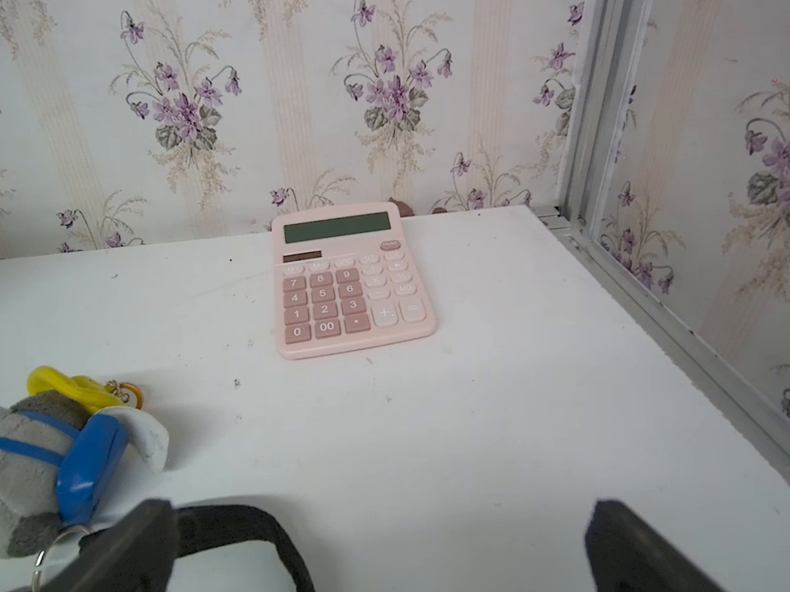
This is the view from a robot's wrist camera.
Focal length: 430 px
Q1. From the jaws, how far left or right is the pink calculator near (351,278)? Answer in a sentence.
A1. The lateral offset of the pink calculator near (351,278) from the gripper fingertips is 1.9 cm left.

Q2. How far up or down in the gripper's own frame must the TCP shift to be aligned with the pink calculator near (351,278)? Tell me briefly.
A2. The gripper should go 7.2 cm down.

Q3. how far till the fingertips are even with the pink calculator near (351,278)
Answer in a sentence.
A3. In the gripper's forward direction, the gap from the tips to the pink calculator near (351,278) measures 25.2 cm.

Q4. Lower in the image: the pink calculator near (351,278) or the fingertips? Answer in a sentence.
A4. In the image, the fingertips appear lower than the pink calculator near (351,278).

